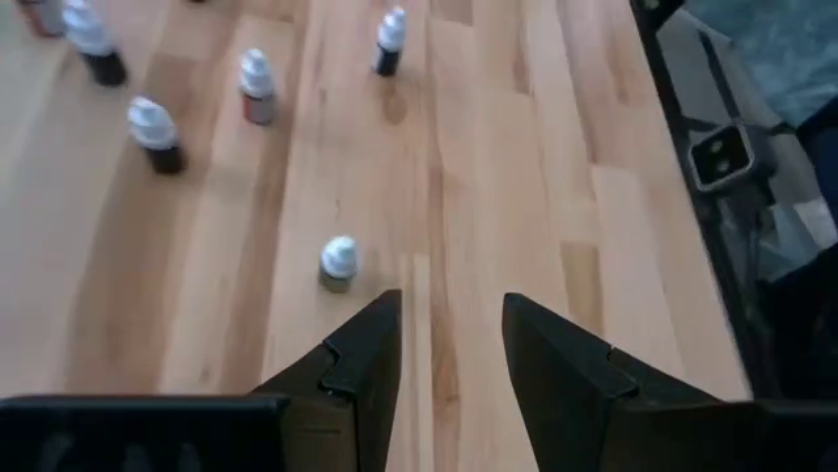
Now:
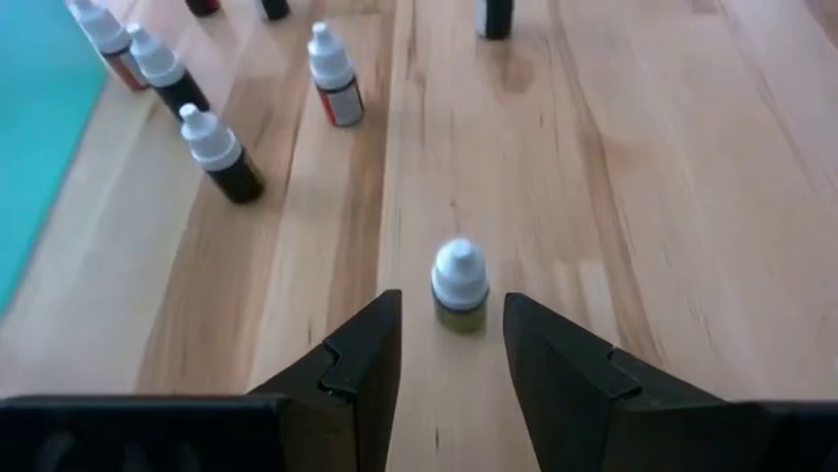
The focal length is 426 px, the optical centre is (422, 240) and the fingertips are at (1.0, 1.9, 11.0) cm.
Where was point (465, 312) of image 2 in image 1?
[341, 281]
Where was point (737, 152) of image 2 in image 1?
[517, 199]
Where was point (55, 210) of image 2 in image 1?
out of view
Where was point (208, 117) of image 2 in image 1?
[157, 109]
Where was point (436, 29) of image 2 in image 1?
[340, 53]
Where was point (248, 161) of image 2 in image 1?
[178, 144]
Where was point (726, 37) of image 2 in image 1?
[530, 115]
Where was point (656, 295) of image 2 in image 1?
[456, 284]
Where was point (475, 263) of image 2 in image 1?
[355, 254]
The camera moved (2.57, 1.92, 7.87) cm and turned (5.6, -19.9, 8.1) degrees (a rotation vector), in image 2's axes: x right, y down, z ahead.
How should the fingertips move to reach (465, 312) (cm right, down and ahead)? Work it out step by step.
In image 1: (341, 281)
Lens distortion: small
Without the rotation = (341, 281) rotated by (-5.6, 19.9, -8.1) degrees = (500, 324)
Shift in x = 500 - 465 = 35 px
Pixels from centre = 500 - 422 = 78 px
Depth = (focal length * move right - pixels from centre * move ahead) / shift = (426 * 2.57 - 78 * 7.87) / 35 = (1094.82 - 613.86) / 35 = 480.96 / 35 = 13.7 cm
Right of the camera = (x - centre x) * depth / focal length = (465 - 422) * 13.7 / 426 = 1.4 cm
Down from the camera = (y - centre y) * depth / focal length = (312 - 240) * 13.7 / 426 = 2.3 cm
Offset = (right, down, depth) - fingertips = (1.4, 2.3, 13.7) - (1.0, 1.9, 11.0) = (0.4, 0.4, 2.7) cm
Would closing now pinch that exact spot? no
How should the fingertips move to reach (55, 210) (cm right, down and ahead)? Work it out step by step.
In image 1: out of view, so can't triangulate
Estimated depth ≈ 20.2 cm
Right of the camera ≈ -17.7 cm
Down from the camera ≈ -1.5 cm
Offset = (right, down, depth) - fingertips = (-17.7, -1.5, 20.2) - (1.0, 1.9, 11.0) = (-18.7, -3.4, 9.2) cm
Would closing now pinch that exact spot? no
